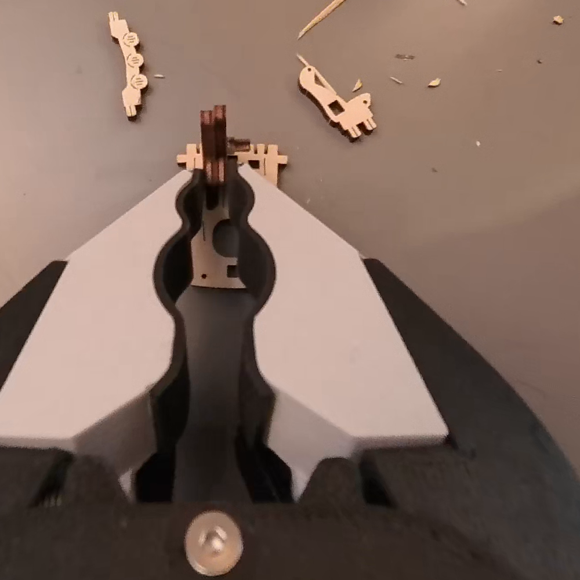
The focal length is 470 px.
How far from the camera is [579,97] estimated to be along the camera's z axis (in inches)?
6.99

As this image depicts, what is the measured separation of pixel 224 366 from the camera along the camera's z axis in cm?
14.8

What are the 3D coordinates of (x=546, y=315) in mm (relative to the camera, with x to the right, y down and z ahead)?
(79, 6, 167)

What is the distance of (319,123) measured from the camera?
16.1 cm

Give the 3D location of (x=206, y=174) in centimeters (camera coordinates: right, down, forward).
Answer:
(-2.6, -3.6, 13.8)

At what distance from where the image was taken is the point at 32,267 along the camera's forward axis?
0.14 meters

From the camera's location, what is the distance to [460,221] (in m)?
0.17

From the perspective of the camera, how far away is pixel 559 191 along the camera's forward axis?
17.2 cm

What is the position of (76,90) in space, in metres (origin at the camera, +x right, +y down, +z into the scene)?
(-0.076, -0.071, 0.147)

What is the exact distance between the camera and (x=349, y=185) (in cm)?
16.0

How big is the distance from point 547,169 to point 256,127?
10.1 centimetres

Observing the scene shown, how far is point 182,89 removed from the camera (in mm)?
154

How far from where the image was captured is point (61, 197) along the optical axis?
14.3cm
